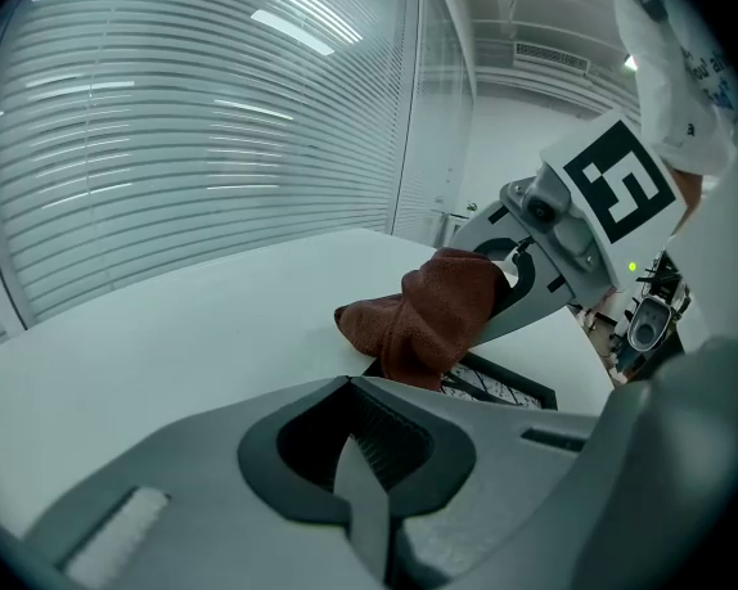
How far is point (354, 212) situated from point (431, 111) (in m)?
0.82

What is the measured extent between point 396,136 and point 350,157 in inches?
12.05

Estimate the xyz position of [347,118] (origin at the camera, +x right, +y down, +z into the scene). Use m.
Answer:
(-0.048, -0.464, 0.397)

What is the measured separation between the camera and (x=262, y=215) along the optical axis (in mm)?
334

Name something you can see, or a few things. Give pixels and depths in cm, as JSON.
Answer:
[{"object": "cloth", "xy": [426, 319], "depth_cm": 14.7}]

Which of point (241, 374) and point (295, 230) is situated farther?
point (295, 230)

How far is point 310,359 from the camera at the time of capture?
15.0 centimetres

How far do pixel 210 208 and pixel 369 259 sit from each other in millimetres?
299

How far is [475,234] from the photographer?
148 millimetres

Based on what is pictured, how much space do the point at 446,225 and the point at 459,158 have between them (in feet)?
2.40

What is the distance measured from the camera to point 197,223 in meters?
0.23

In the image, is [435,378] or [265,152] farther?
[265,152]

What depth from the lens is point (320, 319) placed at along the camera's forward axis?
0.20 metres

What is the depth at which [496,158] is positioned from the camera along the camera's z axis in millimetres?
1895

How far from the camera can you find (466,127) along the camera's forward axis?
153.6 centimetres

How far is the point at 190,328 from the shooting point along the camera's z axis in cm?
14.0

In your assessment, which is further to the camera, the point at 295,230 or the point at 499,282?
the point at 295,230

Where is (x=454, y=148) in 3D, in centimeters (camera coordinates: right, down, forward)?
(76.1, -124.8, 136.0)
